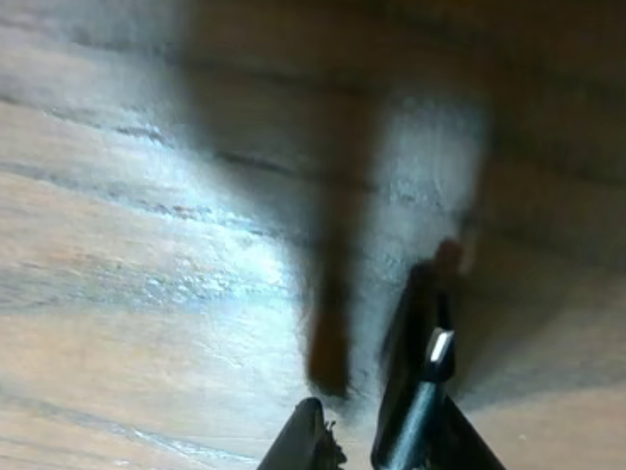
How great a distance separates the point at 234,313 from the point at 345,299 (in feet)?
0.056

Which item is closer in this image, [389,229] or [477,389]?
[389,229]

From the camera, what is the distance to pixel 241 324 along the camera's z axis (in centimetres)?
8.5

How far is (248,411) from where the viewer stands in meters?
0.106

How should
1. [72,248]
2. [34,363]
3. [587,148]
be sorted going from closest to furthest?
1. [587,148]
2. [72,248]
3. [34,363]

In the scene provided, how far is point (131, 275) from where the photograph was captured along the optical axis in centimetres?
7.9

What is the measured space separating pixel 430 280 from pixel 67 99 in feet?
0.157

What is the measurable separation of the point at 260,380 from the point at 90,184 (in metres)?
0.047

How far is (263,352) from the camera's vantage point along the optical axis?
0.090m

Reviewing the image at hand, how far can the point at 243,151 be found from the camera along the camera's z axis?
61 millimetres

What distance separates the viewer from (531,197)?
61 millimetres

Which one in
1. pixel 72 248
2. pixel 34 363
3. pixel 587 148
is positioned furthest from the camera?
pixel 34 363

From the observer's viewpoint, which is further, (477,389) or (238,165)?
(477,389)

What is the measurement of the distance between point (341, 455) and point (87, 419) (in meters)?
0.053

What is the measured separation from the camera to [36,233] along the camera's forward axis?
0.075 metres

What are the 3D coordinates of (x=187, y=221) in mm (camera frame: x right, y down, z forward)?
(-15, -2, 70)

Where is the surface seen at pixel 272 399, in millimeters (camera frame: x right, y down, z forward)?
(-7, 30, 102)

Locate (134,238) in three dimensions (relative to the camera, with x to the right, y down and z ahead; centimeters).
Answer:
(-2.3, 0.0, 7.4)

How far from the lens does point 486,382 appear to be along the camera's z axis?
0.294 feet

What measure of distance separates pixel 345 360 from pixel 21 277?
5.0 cm

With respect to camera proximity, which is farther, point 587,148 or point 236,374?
point 236,374

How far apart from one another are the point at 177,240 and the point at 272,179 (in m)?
0.017

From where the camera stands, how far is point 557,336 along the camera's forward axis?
7.8 centimetres
